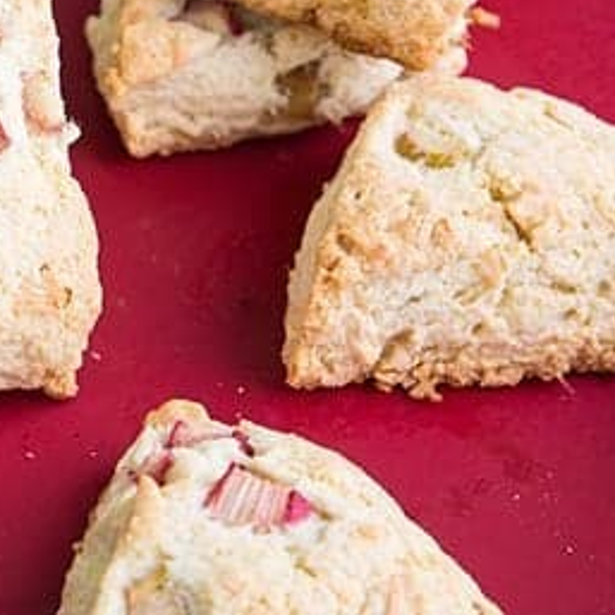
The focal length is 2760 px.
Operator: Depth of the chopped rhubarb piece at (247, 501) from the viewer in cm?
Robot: 49.1 centimetres
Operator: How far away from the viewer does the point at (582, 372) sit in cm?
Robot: 54.6 centimetres
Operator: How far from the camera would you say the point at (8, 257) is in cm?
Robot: 52.0 centimetres
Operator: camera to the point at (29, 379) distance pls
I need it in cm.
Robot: 53.3 centimetres
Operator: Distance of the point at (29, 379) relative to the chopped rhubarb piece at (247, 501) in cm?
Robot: 5.9 centimetres
